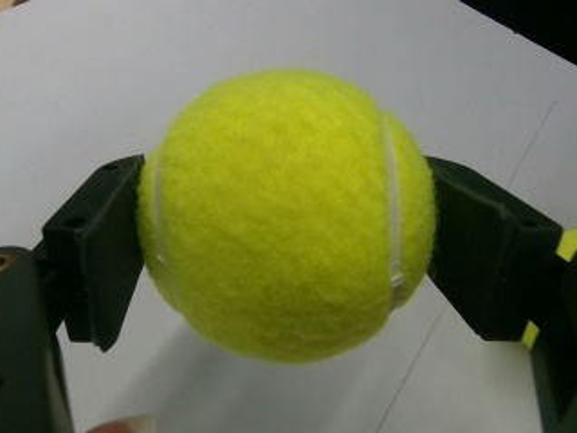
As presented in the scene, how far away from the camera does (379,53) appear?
11.24 inches

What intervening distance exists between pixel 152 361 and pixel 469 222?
12.3cm

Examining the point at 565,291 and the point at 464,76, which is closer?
the point at 565,291

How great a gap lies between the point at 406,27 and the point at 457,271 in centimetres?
27.4

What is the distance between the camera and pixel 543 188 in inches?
9.92

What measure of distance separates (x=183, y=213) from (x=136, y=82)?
18.9 centimetres

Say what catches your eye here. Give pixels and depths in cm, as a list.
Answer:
- yellow tennis ball (287, 211): 5.7 cm

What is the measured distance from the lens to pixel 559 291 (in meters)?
0.078

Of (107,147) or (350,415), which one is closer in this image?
(350,415)

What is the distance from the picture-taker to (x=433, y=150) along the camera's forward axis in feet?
0.809

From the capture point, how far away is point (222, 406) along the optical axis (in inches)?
5.78

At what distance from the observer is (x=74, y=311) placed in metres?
0.073

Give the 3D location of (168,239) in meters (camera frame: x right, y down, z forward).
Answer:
(-0.020, 0.004, 0.064)

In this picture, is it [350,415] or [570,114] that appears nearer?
[350,415]

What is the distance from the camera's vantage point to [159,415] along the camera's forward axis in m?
0.140

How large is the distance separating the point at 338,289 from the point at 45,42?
0.810 feet

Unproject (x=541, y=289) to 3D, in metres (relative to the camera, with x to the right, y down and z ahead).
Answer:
(0.049, 0.014, 0.081)

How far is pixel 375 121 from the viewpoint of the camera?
6.6cm
